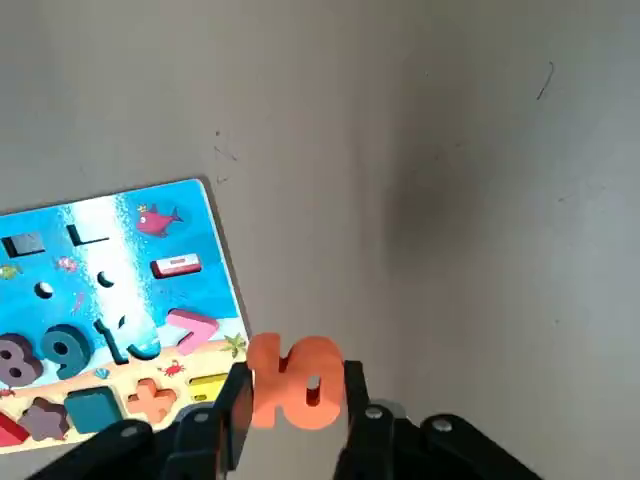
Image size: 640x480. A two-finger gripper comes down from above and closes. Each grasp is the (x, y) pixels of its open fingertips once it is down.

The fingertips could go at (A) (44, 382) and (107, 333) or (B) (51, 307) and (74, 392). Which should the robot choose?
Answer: B

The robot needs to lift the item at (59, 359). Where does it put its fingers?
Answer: [[38, 323], [95, 372]]

